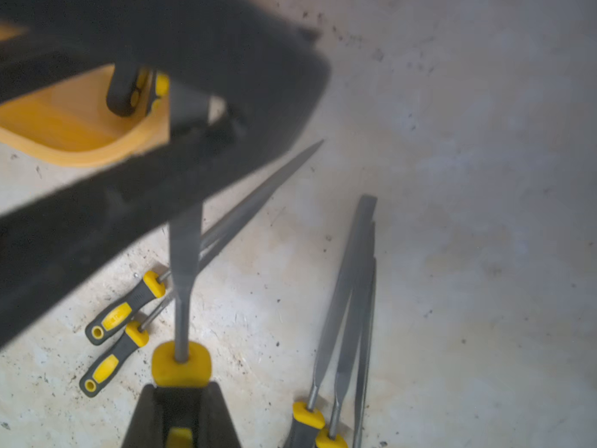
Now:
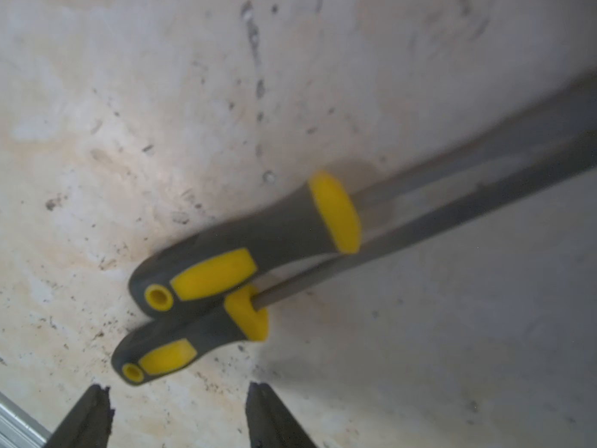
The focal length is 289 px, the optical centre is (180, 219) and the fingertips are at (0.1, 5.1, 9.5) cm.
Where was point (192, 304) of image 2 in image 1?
[112, 332]
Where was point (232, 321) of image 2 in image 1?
[130, 337]
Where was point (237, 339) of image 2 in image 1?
[135, 349]
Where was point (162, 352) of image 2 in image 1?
[103, 365]
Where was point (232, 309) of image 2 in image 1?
[129, 331]
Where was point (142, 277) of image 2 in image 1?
[90, 324]
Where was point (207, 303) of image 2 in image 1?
[117, 330]
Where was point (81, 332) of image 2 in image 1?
[63, 379]
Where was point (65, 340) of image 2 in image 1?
[53, 390]
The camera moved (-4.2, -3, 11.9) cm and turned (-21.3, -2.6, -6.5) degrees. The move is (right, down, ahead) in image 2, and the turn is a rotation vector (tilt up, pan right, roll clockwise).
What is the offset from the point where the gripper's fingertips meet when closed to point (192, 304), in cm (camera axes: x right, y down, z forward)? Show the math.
Match in image 1: (112, 332)
Lens distortion: small, but non-square pixels can throw off triangulation
Estimated depth ≈ 8.2 cm
Right of the camera = (x - centre x) · depth / focal length = (192 - 180) · 8.2 / 289 = 0.3 cm
Down from the camera = (y - centre y) · depth / focal length = (304 - 219) · 8.2 / 289 = 2.4 cm
From the fingertips = (right, down, depth) - fingertips = (0.3, 2.4, 8.2) - (0.1, 5.1, 9.5) = (0.2, -2.7, -1.3) cm
Is that point where the fingertips would close? no
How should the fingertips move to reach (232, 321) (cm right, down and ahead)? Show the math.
Match in image 1: (130, 337)
Lens distortion: small
Without the rotation = (130, 337) rotated by (21.3, 2.6, 6.5) degrees = (140, 218)
Parallax in y = 218 - 321 = -103 px
Pixels from centre = 218 - 219 = -1 px
Depth = (focal length · move down - pixels from centre · move ahead) / parallax = (289 · (-3) - (-1) · 11.9) / (-103) = (-867 - (-11.9)) / (-103) = -855.1 / (-103) = 8.3 cm
Right of the camera ≈ 1.5 cm
Down from the camera ≈ 2.7 cm
From the fingertips = (right, down, depth) - fingertips = (1.5, 2.7, 8.3) - (0.1, 5.1, 9.5) = (1.4, -2.4, -1.2) cm
Is that point where the fingertips would close? no
